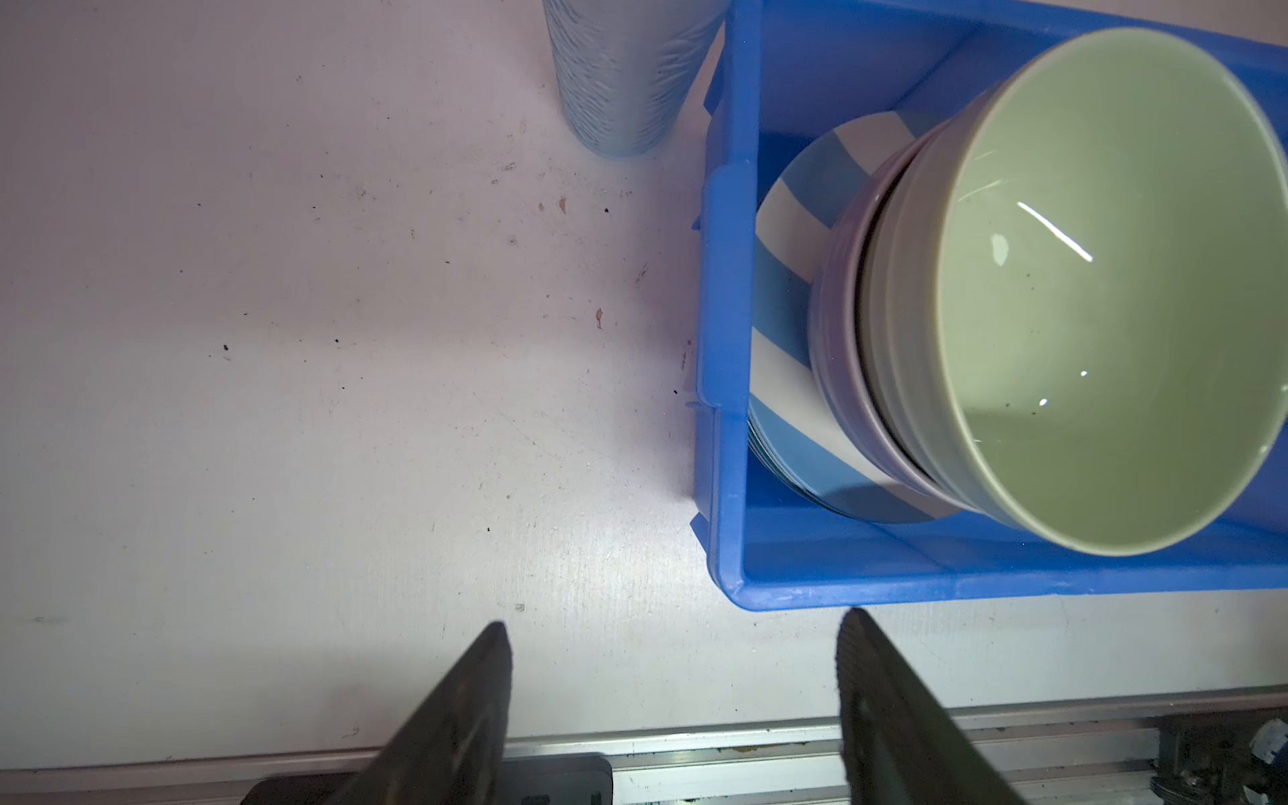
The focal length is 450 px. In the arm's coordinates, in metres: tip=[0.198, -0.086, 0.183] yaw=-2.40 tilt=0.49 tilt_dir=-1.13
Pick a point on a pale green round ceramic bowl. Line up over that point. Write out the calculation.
Pale green round ceramic bowl: pixel (1075, 292)
Where the gripper would land: (596, 487)
Error right in the image ≈ 0.200 m
Error up in the image ≈ 0.091 m
Image right, in the arm's axes = (cos(yaw), sin(yaw)) = (cos(-2.40), sin(-2.40)) = (-0.737, -0.675)
Image up, in the arm's axes = (-sin(yaw), cos(yaw)) = (0.675, -0.737)
Move = error right × image right + error up × image up = 0.200 × (-0.737, -0.675) + 0.091 × (0.675, -0.737) = (-0.086, -0.202) m
Goal = tip + move = (0.198, -0.086) + (-0.086, -0.202) = (0.112, -0.288) m
Distance to move = √((-0.086)² + (-0.202)²) = 0.220 m
Lined up to begin with (within 0.02 m)? 0.220 ≥ 0.02, so no
